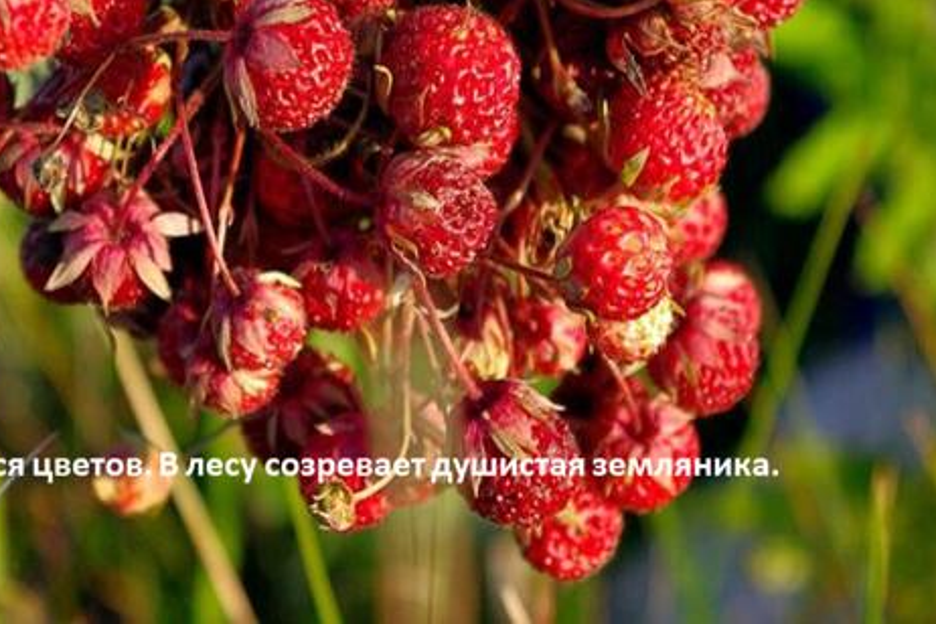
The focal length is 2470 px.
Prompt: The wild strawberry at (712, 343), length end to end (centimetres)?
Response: Approximately 1.8 cm.

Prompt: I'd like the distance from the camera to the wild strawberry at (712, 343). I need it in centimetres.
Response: Approximately 29.0 cm.

